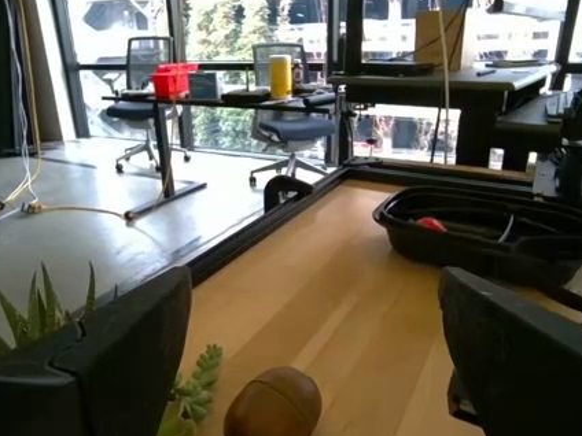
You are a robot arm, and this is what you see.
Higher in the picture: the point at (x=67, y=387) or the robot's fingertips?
The robot's fingertips.
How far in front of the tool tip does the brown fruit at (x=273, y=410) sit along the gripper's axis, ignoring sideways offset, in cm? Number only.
10.7
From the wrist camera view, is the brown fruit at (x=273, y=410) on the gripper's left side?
Yes.
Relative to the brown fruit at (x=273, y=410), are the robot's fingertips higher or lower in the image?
Higher.
